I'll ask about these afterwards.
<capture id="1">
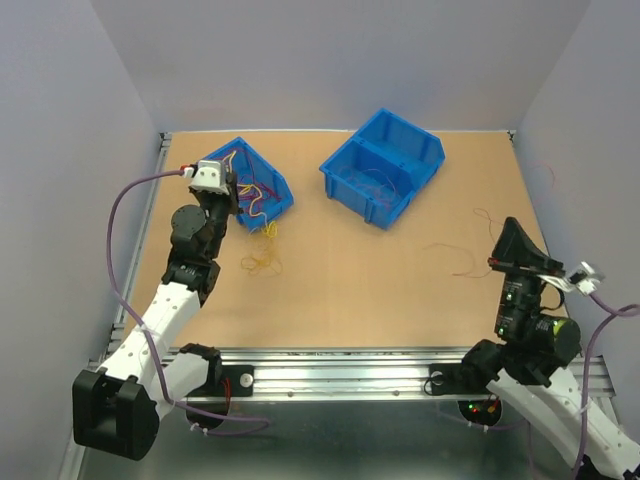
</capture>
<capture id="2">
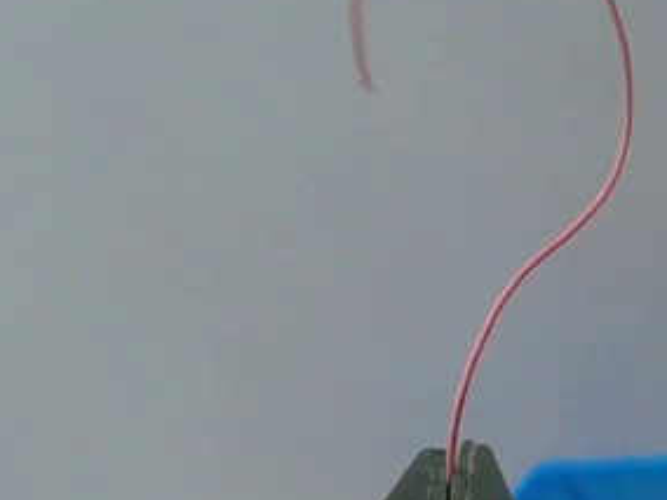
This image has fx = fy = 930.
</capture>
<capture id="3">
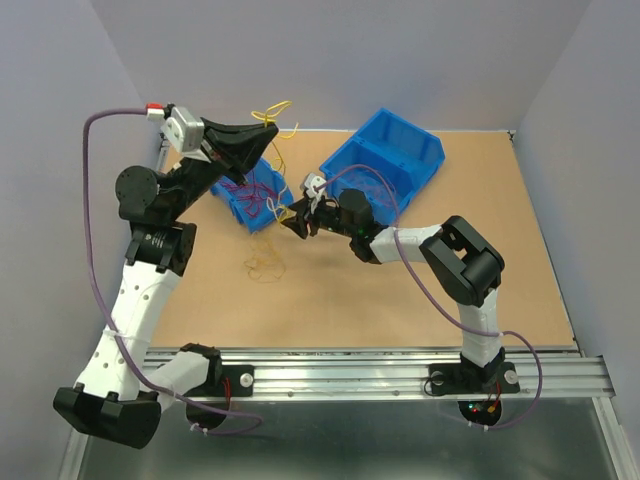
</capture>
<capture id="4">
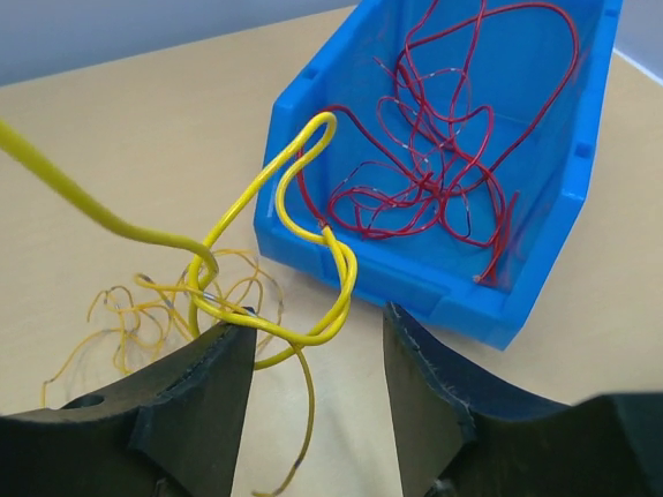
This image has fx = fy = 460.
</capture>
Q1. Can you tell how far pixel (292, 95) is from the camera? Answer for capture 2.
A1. around 28.4 inches

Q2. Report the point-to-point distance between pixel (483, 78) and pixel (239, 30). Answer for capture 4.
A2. around 11.8 inches

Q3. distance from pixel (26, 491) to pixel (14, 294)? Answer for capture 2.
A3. around 7.6 inches

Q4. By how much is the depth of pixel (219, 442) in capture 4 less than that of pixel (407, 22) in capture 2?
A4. 23.0 inches

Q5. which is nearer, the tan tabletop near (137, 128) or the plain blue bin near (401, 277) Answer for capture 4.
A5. the plain blue bin

